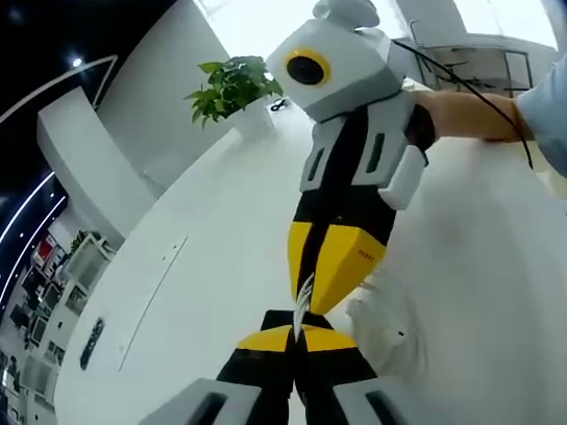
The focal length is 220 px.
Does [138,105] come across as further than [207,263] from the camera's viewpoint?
Yes

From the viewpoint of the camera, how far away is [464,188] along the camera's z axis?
18.0 centimetres

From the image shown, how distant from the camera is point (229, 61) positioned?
62.2 cm

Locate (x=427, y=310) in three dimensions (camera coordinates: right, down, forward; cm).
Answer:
(10.4, 7.0, 12.2)

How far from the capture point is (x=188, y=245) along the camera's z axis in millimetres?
390

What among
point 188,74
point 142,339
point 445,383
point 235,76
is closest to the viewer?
point 445,383

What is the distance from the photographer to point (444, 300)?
12.0 centimetres

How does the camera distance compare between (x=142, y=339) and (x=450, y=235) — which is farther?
(x=142, y=339)

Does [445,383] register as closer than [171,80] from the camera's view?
Yes

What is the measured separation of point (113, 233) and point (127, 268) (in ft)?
7.578

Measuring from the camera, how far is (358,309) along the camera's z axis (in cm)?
15.3

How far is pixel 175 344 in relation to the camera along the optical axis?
0.210 meters

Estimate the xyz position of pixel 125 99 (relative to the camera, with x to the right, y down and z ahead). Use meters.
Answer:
(-2.204, -1.613, 2.165)

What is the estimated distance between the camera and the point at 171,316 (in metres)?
0.255

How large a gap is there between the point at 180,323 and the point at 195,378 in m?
0.088

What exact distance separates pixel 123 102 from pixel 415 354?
3.573 meters

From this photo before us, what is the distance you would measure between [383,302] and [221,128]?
250.3 cm

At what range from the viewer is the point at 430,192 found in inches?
7.99

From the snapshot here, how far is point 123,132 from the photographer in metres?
2.542

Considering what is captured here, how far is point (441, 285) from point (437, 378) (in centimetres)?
7.2

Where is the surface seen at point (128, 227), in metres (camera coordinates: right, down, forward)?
(-1.849, 0.149, 2.141)

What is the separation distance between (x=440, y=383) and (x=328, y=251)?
4.65 inches

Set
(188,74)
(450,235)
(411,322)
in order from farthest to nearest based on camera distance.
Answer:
(188,74) > (450,235) > (411,322)
